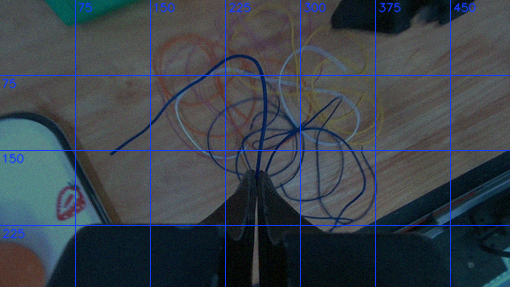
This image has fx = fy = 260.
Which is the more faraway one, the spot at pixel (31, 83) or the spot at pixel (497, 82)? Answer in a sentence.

In terms of distance to the camera, between the spot at pixel (31, 83) and the spot at pixel (497, 82) the larger belongs to the spot at pixel (497, 82).

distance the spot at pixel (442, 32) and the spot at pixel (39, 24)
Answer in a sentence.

Between the spot at pixel (442, 32) and the spot at pixel (39, 24), the distance is 19.8 inches.

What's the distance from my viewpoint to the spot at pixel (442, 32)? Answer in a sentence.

The range from the camera to the spot at pixel (442, 32) is 14.1 inches.

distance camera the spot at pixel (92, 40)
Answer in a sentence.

Looking through the camera, the spot at pixel (92, 40) is about 11.4 inches away.

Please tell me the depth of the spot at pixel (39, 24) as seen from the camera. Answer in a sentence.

Seen from the camera, the spot at pixel (39, 24) lies at a depth of 11.0 inches.

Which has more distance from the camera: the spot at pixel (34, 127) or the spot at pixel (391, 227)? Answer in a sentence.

Checking the spot at pixel (391, 227) against the spot at pixel (34, 127), the farther from the camera turns out to be the spot at pixel (391, 227).

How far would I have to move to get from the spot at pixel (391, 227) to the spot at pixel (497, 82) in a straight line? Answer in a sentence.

The spot at pixel (391, 227) and the spot at pixel (497, 82) sit about 10.4 inches from each other.

